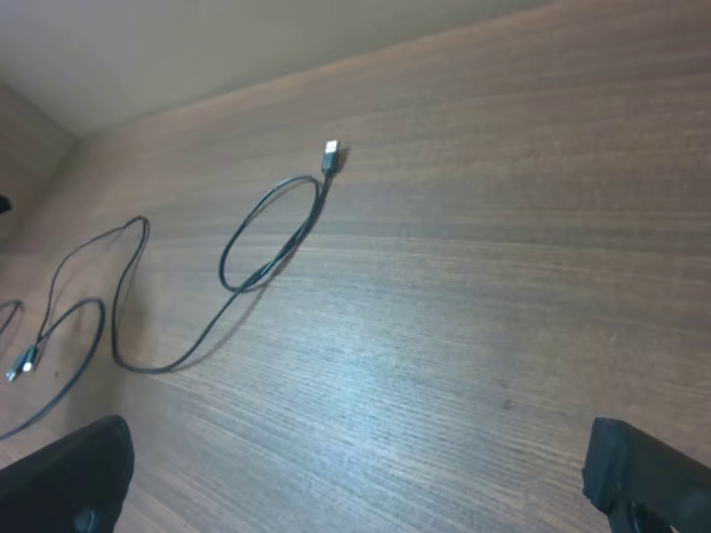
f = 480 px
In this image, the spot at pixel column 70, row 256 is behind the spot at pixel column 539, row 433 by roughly 461 mm.
